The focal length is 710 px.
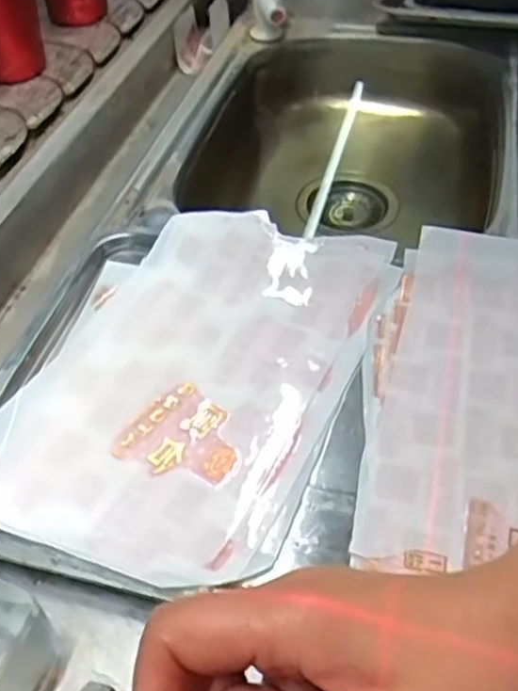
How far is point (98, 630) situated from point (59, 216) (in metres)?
0.40

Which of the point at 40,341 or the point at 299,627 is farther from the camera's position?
the point at 40,341

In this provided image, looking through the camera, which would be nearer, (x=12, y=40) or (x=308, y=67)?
(x=12, y=40)

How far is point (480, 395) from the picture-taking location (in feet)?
1.49

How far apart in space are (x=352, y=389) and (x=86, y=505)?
0.589 ft

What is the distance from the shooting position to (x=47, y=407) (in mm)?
457

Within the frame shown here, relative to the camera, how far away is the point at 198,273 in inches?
21.18

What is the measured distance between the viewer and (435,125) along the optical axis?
30.03 inches

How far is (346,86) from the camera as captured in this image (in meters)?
0.89

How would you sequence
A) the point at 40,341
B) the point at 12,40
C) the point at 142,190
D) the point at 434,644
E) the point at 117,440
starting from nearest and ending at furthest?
the point at 434,644, the point at 117,440, the point at 40,341, the point at 142,190, the point at 12,40

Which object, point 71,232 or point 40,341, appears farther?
point 71,232

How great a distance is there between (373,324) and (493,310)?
8.2 cm

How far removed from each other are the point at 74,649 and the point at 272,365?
208 mm

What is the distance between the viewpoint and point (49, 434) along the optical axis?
44.4 centimetres

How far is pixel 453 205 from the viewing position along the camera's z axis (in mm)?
761

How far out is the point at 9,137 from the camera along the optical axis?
2.079 feet

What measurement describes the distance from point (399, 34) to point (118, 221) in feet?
1.43

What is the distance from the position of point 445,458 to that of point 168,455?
16.3 centimetres

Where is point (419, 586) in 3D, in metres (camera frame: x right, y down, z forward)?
(0.049, 0.073, 0.227)

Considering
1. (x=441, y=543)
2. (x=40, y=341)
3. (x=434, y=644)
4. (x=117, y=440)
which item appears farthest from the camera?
(x=40, y=341)

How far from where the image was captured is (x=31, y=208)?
23.59 inches

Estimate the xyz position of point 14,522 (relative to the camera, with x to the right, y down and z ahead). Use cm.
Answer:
(-13.6, 9.8, 39.7)

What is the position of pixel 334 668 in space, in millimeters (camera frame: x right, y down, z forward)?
(21, 89, 205)
